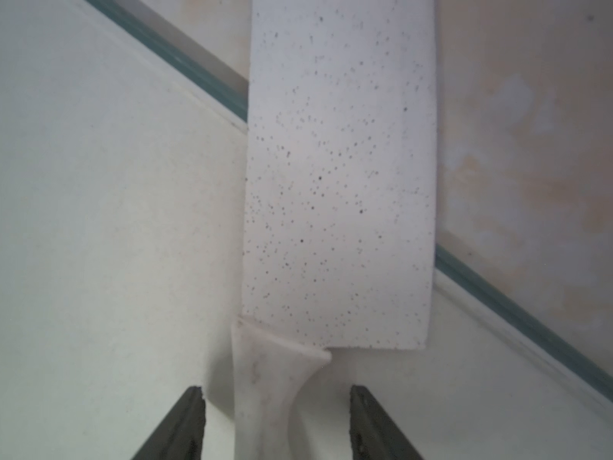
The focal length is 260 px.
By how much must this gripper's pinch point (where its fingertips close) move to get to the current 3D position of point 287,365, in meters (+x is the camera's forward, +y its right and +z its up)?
(-0.002, 0.002, 0.008)

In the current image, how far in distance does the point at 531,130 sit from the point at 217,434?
0.162 m

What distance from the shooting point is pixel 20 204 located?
96mm

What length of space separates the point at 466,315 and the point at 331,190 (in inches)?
2.65

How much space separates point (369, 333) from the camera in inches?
3.75

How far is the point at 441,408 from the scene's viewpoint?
103 millimetres

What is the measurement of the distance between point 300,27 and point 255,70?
21 mm

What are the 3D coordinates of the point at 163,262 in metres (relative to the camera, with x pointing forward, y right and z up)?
(0.098, -0.058, -0.012)

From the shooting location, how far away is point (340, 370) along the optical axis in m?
0.102

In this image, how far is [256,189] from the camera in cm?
9.2

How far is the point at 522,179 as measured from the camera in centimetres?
10.2

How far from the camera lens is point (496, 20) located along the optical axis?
99 mm

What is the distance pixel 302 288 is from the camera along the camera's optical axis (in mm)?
93

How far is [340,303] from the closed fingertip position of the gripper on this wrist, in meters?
0.035

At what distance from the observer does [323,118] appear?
0.305 feet

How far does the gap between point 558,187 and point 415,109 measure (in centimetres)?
5.8

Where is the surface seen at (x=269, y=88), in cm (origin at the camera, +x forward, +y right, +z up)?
(9.2, -1.4, 4.7)

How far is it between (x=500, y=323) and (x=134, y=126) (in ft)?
0.513

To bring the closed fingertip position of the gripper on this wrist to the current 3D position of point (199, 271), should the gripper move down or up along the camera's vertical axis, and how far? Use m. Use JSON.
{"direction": "up", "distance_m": 0.038}

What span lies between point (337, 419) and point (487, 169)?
0.345ft

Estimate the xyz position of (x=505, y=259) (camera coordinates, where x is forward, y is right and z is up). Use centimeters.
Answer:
(10.3, 7.2, -1.0)

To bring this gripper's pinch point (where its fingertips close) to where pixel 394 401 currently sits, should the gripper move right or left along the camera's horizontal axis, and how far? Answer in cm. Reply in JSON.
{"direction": "right", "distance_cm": 4.3}
